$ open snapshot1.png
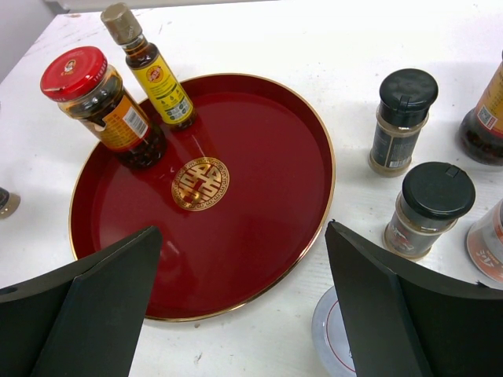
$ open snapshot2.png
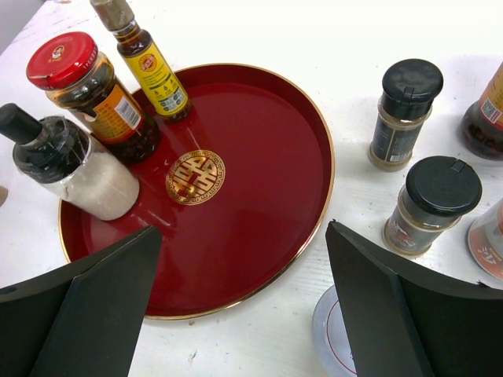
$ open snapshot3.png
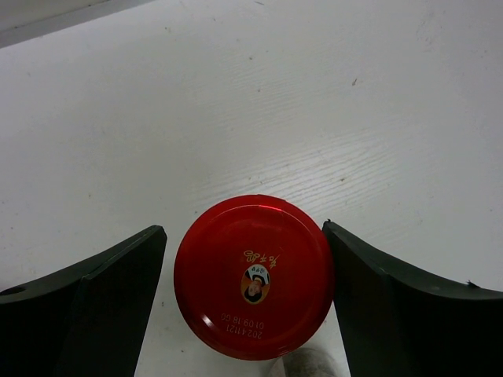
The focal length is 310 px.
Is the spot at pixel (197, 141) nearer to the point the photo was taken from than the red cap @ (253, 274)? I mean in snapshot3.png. No
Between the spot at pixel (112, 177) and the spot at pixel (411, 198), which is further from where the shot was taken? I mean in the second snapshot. The spot at pixel (112, 177)
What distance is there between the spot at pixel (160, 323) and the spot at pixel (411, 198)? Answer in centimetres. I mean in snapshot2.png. 23.7 cm
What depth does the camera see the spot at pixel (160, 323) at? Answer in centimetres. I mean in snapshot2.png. 28.4 cm
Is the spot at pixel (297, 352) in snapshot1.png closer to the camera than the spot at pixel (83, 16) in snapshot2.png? Yes
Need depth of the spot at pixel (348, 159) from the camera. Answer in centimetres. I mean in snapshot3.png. 27.1 cm
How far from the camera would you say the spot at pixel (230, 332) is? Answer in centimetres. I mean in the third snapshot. 12.1 cm
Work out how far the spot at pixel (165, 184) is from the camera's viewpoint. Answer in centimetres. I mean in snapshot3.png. 26.8 cm
